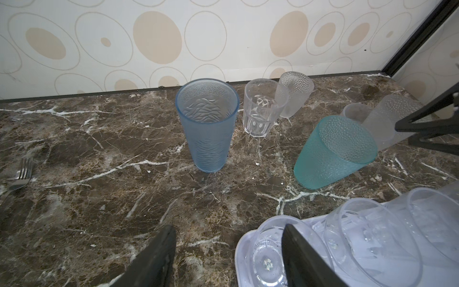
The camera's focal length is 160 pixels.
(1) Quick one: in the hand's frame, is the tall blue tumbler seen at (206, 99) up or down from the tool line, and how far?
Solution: The up/down move of the end effector in its own frame that lines it up with the tall blue tumbler seen at (206, 99) is 34 mm up.
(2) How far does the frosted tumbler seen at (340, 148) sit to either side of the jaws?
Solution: Roughly 151 mm right for the frosted tumbler seen at (340, 148).
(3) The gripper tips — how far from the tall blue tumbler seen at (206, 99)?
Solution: Approximately 192 mm.
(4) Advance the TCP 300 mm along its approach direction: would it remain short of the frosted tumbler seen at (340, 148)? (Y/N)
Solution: N.
